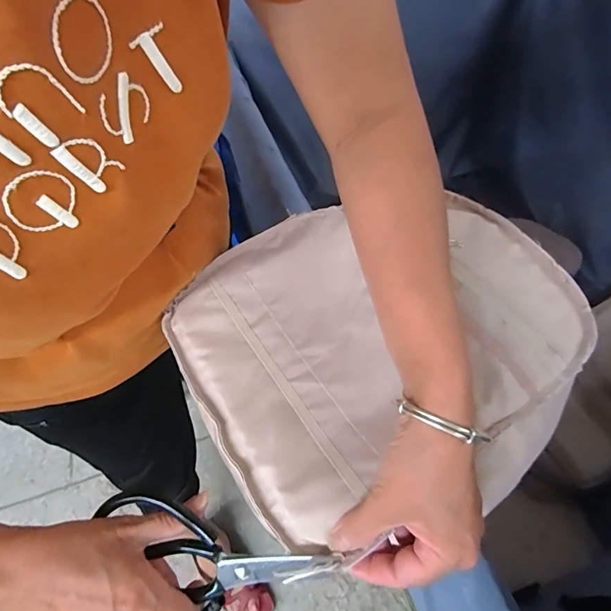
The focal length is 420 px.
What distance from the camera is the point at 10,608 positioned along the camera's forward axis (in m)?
0.250

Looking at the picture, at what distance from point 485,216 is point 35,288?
0.428m

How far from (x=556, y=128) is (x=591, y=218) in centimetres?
24.1

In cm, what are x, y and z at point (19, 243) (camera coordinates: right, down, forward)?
(-13.9, -3.0, 19.8)

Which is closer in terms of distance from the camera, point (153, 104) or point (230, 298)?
point (153, 104)

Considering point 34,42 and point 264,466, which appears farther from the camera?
point 264,466

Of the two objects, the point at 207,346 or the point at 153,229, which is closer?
the point at 153,229

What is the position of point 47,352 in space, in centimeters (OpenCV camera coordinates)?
(-20.0, 3.6, 31.7)

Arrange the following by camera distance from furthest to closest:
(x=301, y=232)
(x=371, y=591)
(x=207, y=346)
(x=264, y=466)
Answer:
1. (x=371, y=591)
2. (x=301, y=232)
3. (x=207, y=346)
4. (x=264, y=466)

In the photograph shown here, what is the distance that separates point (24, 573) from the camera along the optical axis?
0.253 m

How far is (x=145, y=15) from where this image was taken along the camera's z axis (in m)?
0.188

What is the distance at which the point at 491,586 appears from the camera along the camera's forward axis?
1.013ft

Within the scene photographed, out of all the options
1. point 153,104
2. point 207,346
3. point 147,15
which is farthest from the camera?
point 207,346

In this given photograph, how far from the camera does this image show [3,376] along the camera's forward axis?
13.07 inches

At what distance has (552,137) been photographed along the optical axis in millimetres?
1069

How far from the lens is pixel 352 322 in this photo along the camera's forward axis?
0.387 metres

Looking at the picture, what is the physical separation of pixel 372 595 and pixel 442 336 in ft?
2.933

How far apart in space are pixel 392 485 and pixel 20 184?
0.252 meters

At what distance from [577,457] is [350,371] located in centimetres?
76.5

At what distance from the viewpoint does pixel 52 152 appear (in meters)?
0.186

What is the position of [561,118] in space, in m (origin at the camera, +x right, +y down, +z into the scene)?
(0.619, -0.454, 1.033)

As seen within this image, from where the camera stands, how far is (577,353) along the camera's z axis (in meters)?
0.363

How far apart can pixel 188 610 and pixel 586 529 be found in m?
0.854
